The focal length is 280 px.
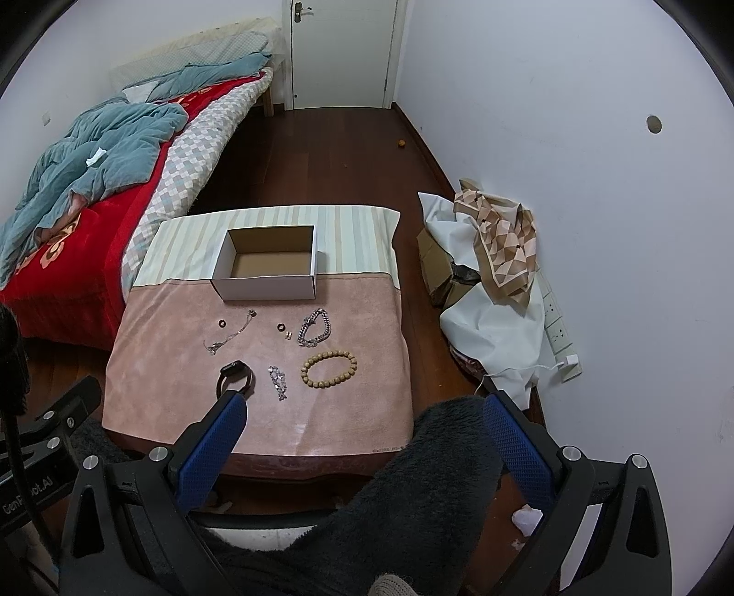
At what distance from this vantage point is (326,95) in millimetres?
1875

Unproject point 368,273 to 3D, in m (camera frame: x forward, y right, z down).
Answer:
(0.536, 0.006, -0.071)

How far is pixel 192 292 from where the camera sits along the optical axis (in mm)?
483

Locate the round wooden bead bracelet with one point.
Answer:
(328, 363)

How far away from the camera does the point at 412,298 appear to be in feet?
3.454

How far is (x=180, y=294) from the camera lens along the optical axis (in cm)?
47.6

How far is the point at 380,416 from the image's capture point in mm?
406

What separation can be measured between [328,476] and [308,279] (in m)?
0.310

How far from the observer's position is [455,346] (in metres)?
0.851

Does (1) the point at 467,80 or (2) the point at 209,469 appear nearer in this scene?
(2) the point at 209,469

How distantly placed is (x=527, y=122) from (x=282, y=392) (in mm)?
1031

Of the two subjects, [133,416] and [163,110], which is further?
[163,110]

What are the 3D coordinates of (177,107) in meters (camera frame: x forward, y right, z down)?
(0.727, -0.762, -0.826)

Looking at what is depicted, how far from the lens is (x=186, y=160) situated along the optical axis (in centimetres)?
69.3

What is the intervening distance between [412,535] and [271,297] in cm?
42.7

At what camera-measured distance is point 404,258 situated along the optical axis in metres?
1.147

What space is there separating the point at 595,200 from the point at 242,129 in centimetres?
227.5

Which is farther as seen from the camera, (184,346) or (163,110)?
(163,110)
